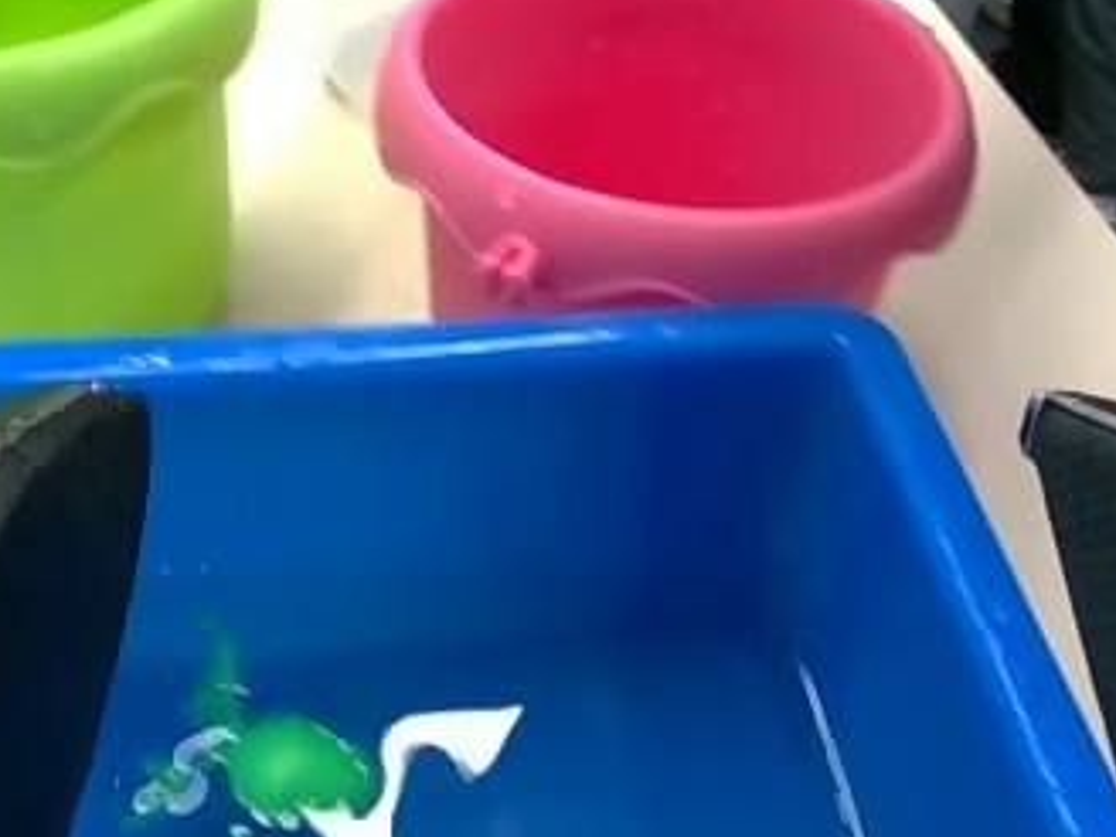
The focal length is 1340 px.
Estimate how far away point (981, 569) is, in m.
0.172
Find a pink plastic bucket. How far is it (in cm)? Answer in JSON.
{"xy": [627, 117], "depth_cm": 30.5}
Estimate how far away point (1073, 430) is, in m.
0.093
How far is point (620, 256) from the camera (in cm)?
20.4
